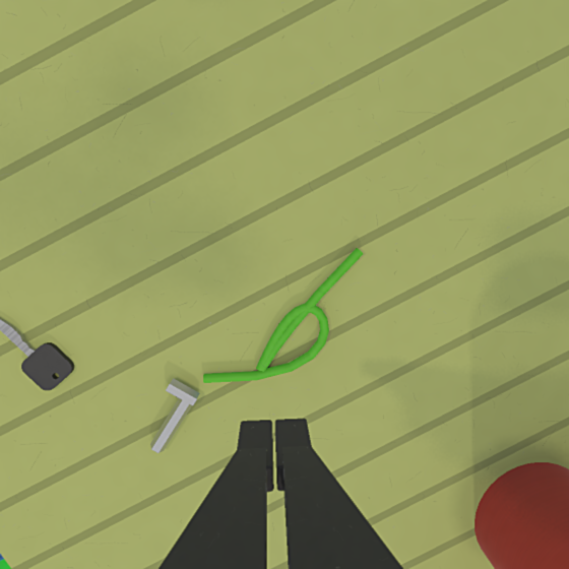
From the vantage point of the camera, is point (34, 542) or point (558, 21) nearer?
point (558, 21)

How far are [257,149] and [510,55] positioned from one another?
158mm

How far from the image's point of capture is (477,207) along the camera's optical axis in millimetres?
236

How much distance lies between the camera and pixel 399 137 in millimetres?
228

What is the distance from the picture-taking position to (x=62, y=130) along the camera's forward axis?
217 millimetres

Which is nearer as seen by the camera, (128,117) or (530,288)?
(128,117)

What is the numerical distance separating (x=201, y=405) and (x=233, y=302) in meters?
0.070

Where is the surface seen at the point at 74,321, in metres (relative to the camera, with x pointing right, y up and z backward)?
(-0.127, -0.022, -0.233)

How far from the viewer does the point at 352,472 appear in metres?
0.257

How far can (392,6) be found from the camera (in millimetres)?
218

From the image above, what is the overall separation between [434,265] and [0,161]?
262mm

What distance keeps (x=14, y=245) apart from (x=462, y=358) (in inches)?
11.16

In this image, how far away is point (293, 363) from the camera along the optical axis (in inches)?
9.39

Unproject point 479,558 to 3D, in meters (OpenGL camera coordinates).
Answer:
(0.137, -0.193, -0.271)

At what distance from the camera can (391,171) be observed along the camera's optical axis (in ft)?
0.756

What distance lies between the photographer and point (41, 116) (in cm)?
21.6

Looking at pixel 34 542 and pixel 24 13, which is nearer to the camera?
pixel 24 13
